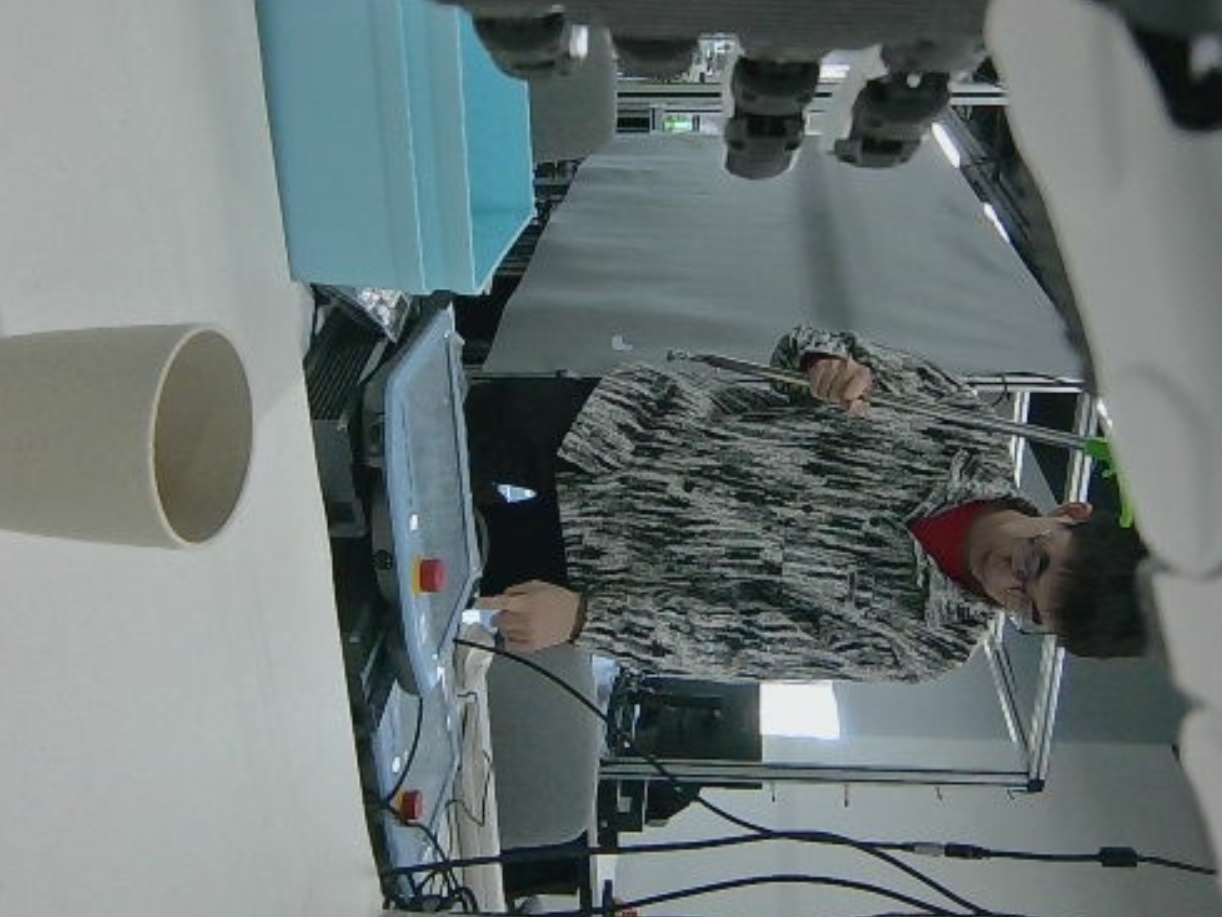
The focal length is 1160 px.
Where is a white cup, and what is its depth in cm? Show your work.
Position in the image: (98, 433)
Edges: (59, 333), (59, 535)
Apparent size = 535 - 333 = 202 px
True size ≈ 6.6 cm
Distance from the camera = focal length × true size / apparent size = 1160 × 6.6 / 202 = 37.9 cm
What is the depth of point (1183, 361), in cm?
9.4
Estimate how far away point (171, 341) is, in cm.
37.6
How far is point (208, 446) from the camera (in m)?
0.43
